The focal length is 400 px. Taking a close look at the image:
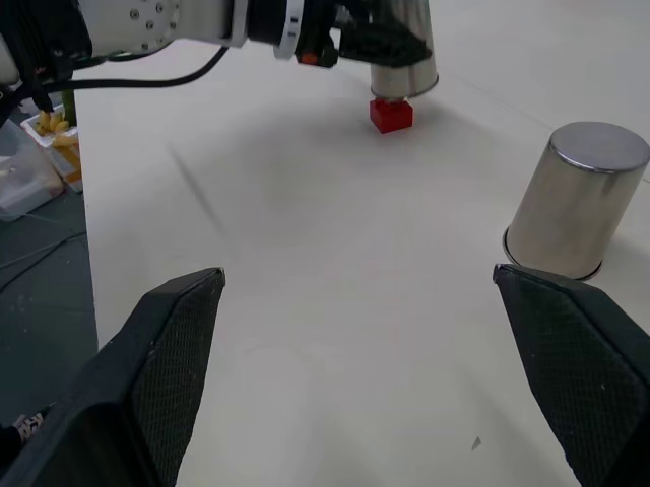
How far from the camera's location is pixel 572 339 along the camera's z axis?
72 millimetres

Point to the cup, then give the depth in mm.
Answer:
(406, 79), 344 mm

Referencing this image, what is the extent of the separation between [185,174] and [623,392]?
0.36 meters

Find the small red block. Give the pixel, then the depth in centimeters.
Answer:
[391,114], 36.0 centimeters

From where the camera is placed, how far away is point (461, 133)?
0.36 meters

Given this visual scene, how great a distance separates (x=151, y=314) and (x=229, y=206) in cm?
26.3

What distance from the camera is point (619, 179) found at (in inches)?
7.69

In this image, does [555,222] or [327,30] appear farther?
[327,30]

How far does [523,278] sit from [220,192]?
286 millimetres

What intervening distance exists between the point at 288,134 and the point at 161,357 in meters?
0.34

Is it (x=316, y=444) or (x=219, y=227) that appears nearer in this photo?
(x=316, y=444)

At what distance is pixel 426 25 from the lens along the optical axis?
12.52 inches

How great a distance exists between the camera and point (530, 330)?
87mm

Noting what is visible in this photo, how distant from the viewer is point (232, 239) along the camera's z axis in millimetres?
302

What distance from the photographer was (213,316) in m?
0.10

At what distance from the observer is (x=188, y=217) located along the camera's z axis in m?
0.32

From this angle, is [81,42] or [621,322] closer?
[621,322]

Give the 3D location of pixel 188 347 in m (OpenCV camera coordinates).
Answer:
(-0.024, 0.020, 0.076)

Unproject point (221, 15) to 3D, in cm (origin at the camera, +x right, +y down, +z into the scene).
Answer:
(-6.7, -16.0, 28.4)
